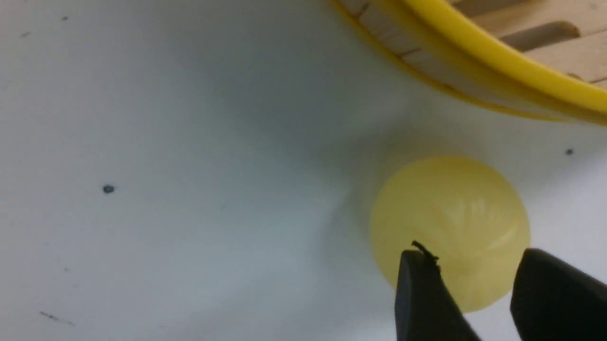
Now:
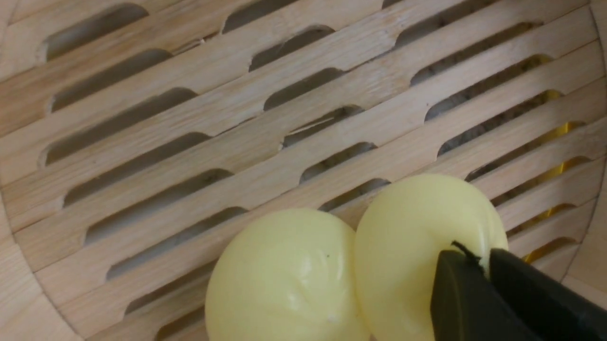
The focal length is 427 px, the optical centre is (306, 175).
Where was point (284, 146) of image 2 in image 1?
out of view
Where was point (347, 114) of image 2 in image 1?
out of view
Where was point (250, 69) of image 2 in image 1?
out of view
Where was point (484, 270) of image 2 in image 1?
on the gripper
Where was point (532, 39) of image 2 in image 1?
out of view
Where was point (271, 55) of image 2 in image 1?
out of view
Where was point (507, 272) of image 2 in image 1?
on the gripper
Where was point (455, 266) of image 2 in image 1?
on the gripper
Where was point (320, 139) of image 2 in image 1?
out of view
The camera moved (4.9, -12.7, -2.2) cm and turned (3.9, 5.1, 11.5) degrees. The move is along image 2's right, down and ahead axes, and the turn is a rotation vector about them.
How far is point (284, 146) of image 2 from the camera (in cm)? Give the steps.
Same point in image 1: out of view, so can't triangulate
Depth ≈ 14.7 cm
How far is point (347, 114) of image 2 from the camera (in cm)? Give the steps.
Same point in image 1: out of view, so can't triangulate
Depth ≈ 14.9 cm
